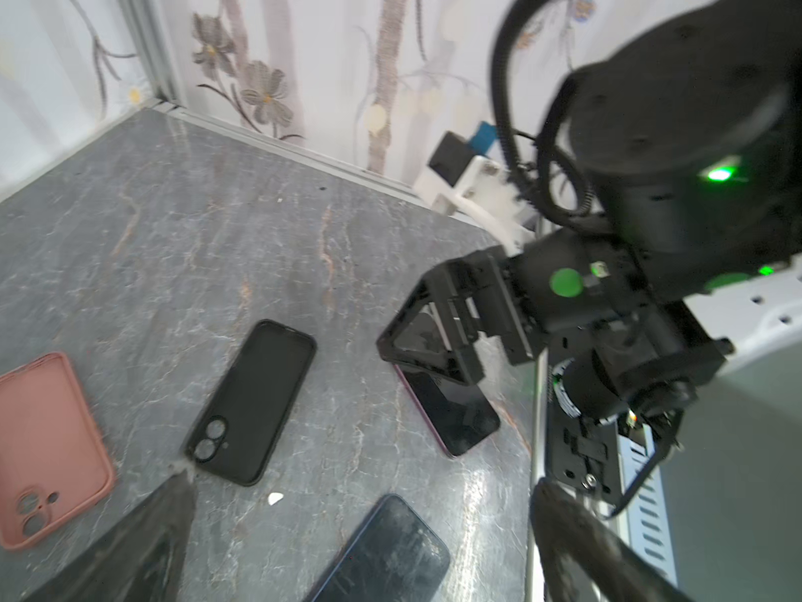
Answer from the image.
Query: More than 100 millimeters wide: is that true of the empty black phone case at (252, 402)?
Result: no
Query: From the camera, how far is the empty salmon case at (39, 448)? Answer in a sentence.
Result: From where the picture was taken, the empty salmon case at (39, 448) is about 292 millimeters away.
